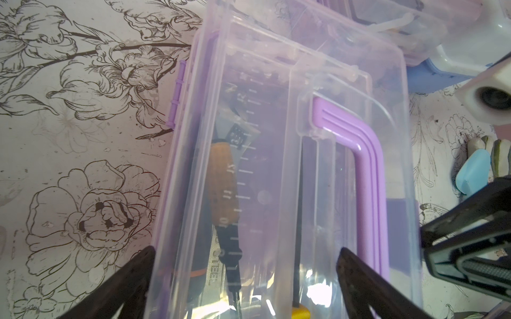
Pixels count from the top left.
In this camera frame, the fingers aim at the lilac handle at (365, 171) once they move up.
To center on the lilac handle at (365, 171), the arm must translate right.
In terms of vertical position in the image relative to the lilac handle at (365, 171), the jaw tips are further down.
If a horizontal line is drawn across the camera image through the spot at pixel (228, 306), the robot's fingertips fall above it.
